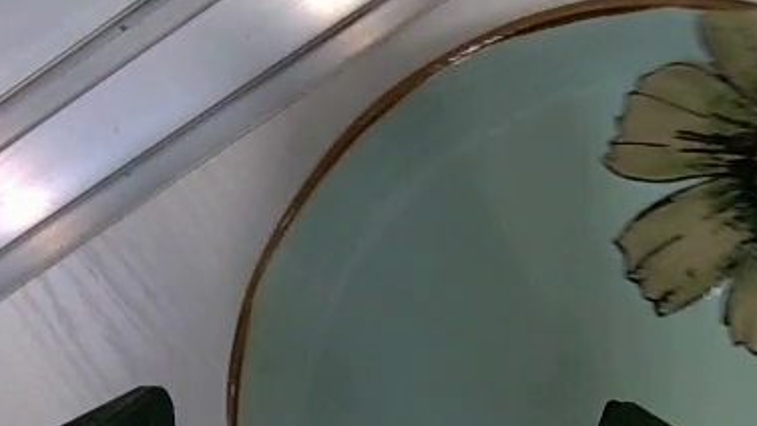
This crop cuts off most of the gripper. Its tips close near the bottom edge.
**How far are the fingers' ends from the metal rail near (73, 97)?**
4.0 inches

